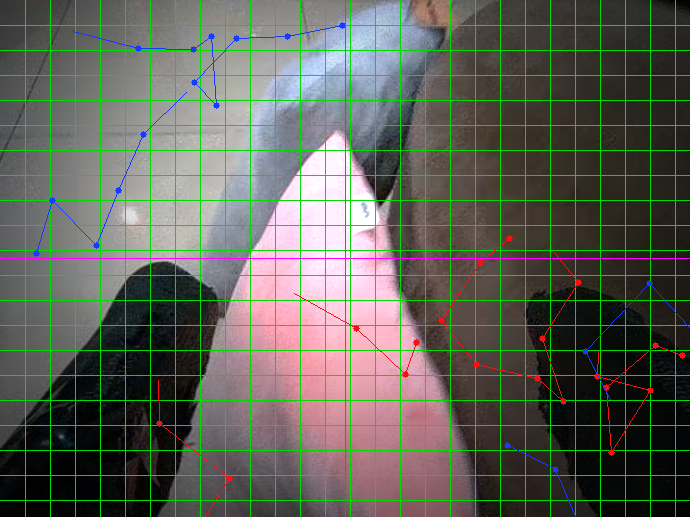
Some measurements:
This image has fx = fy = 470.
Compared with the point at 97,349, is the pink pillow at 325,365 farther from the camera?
yes
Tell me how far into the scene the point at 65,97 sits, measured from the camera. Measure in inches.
36.2
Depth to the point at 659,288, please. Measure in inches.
8.2
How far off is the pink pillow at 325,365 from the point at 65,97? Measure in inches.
37.4
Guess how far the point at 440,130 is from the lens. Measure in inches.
12.2
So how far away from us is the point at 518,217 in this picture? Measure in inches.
9.7
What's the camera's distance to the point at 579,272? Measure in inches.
8.7
